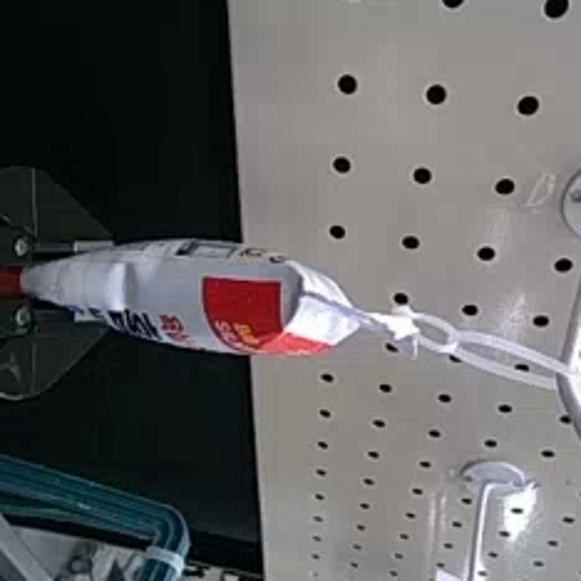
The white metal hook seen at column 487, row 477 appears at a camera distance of 0.290 meters.
